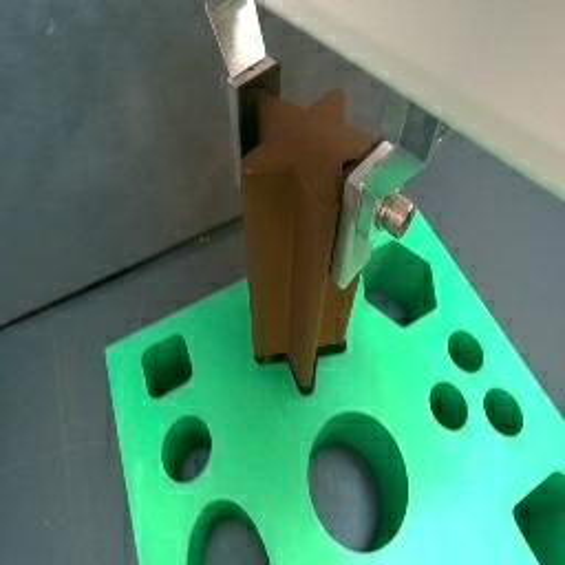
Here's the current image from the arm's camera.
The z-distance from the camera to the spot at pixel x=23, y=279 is 0.262 m.
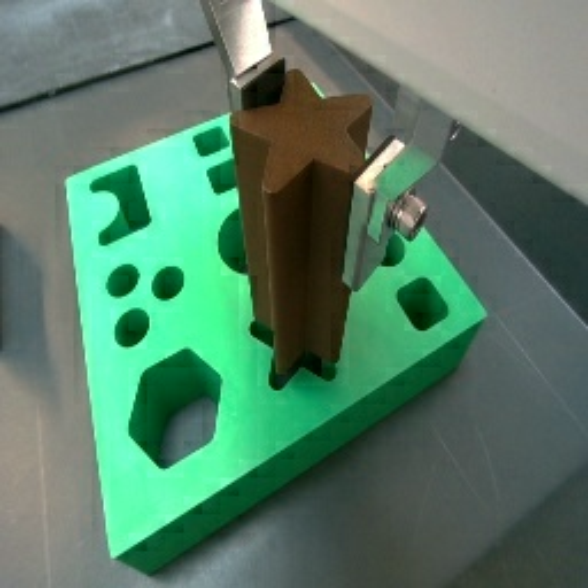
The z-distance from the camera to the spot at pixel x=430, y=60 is 0.071 m.
